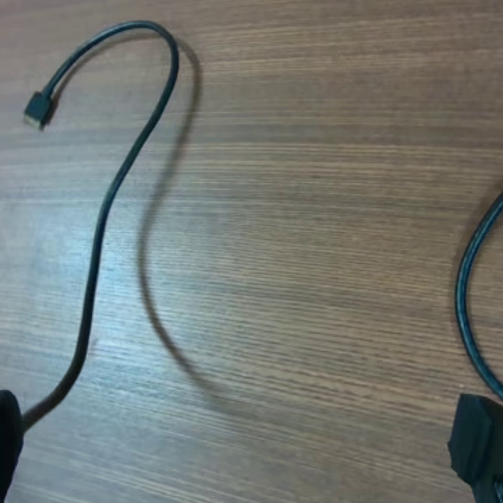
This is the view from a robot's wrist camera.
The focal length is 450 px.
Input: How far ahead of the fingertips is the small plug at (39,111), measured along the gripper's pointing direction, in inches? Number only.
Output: 11.7
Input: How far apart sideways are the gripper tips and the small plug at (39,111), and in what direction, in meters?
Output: left: 0.163
